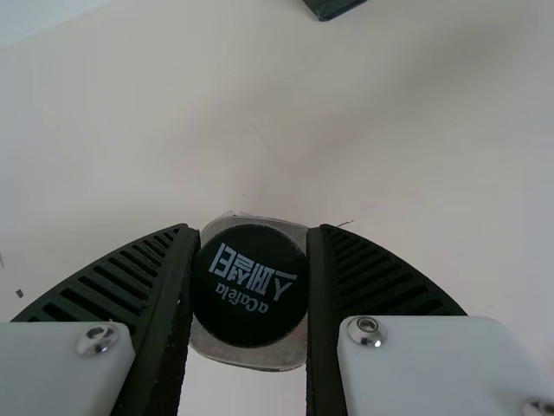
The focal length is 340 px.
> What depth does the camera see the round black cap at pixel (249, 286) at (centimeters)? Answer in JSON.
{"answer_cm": 10.4}
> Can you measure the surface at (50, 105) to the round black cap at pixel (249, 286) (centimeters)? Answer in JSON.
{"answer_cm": 30.1}
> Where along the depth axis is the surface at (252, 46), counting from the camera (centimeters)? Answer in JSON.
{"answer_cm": 33.3}
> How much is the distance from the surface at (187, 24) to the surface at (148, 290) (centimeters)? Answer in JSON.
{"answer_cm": 32.5}
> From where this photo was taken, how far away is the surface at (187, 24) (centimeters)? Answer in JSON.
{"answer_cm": 33.7}
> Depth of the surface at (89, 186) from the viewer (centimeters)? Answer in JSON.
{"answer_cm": 28.2}
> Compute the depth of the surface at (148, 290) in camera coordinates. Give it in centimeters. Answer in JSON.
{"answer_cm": 8.7}
